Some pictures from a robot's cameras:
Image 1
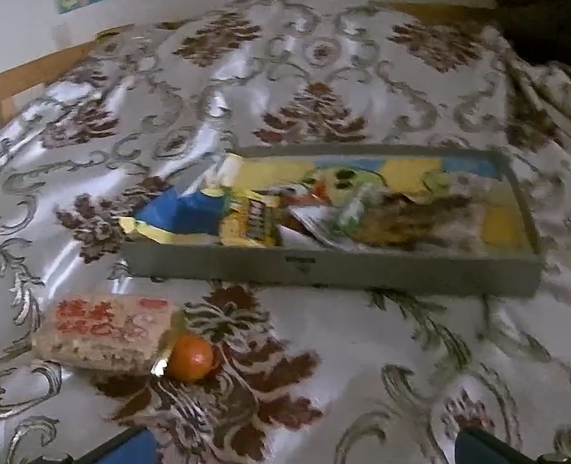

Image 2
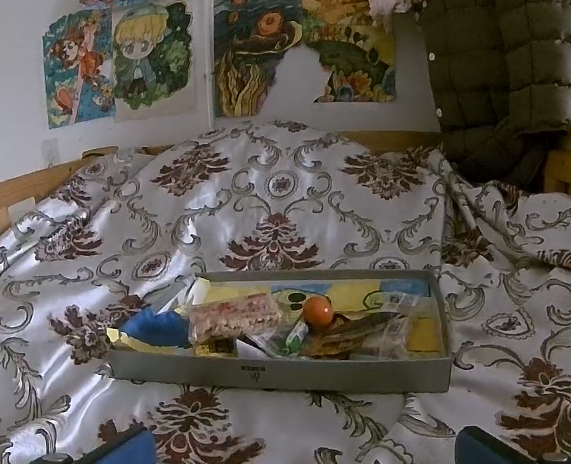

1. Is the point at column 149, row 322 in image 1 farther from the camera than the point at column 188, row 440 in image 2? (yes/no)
no
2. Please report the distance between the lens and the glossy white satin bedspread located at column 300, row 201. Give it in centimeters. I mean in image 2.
86.8 cm
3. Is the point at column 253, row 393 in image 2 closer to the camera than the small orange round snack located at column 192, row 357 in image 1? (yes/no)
no
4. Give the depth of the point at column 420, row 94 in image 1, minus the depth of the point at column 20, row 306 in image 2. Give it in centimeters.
17.0 cm
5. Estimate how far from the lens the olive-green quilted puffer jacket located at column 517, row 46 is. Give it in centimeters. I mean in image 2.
78.0 cm
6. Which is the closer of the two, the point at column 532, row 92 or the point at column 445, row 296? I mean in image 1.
the point at column 445, row 296
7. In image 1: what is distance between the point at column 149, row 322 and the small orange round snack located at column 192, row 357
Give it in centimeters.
4.0 cm
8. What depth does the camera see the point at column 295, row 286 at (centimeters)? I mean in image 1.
37.4 cm
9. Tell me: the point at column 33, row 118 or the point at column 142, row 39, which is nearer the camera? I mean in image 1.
the point at column 33, row 118
